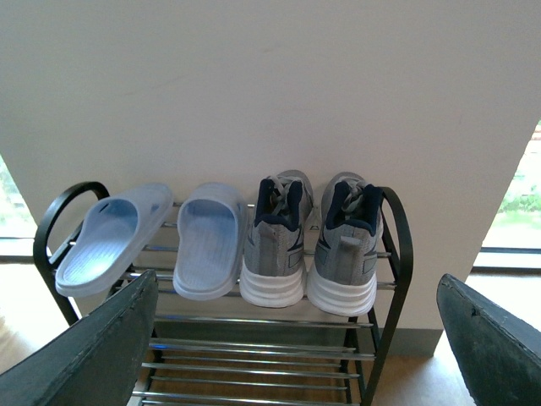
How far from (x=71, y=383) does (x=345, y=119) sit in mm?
512

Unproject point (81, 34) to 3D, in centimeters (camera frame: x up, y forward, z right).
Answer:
(24.8, 47.8, -27.2)

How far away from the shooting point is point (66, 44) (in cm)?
48.7

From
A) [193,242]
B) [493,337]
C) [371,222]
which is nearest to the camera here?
[493,337]

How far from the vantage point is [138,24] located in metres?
0.467

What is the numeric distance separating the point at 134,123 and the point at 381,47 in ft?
1.293

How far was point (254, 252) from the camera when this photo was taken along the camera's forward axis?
1.355 feet

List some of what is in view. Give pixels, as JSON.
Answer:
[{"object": "rack", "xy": [397, 253]}]

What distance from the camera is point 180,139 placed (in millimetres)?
556

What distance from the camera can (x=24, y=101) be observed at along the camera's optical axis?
21.20 inches

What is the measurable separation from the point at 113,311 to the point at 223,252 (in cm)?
38.7

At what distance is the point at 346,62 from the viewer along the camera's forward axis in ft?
1.559

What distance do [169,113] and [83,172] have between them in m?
0.208

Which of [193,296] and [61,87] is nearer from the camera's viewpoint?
[193,296]

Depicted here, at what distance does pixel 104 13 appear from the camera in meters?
0.462

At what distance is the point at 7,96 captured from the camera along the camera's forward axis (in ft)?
1.755

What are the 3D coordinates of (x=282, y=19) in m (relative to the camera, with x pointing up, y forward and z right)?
(0.253, 0.450, 0.016)

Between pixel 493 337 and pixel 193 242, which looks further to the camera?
pixel 193 242
